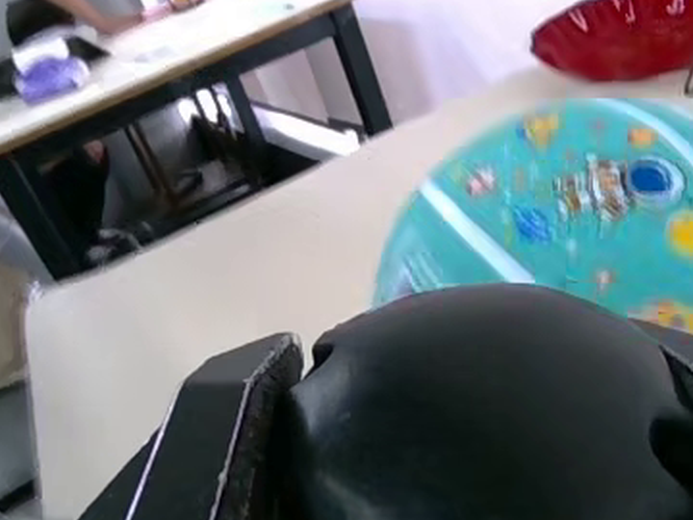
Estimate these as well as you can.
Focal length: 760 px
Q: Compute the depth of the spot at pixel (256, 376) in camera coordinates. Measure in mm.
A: 80 mm
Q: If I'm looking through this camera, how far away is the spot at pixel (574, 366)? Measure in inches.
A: 2.8 in
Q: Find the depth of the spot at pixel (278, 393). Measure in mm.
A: 83 mm
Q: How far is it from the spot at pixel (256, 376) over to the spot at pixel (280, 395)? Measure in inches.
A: 0.2 in
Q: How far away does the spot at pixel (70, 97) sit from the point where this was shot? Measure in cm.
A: 157.4 cm
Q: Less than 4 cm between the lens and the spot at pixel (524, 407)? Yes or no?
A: no
